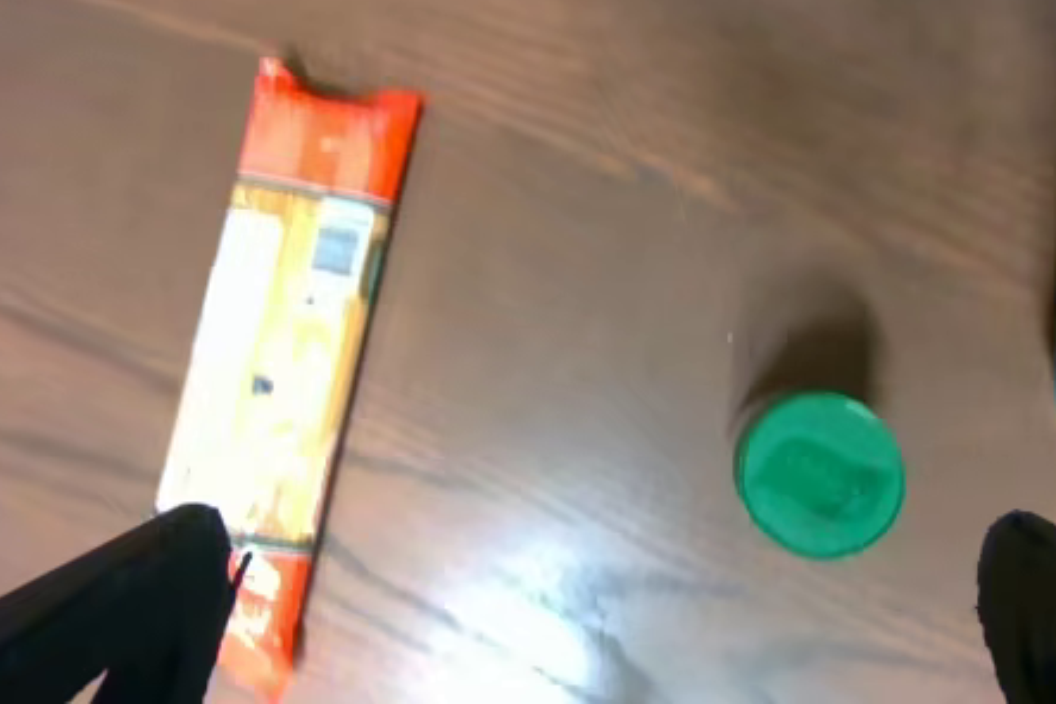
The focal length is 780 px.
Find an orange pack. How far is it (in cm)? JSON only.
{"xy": [324, 143], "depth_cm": 40.8}
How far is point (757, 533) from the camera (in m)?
0.386
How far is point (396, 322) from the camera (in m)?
0.419
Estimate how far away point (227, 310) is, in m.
0.397
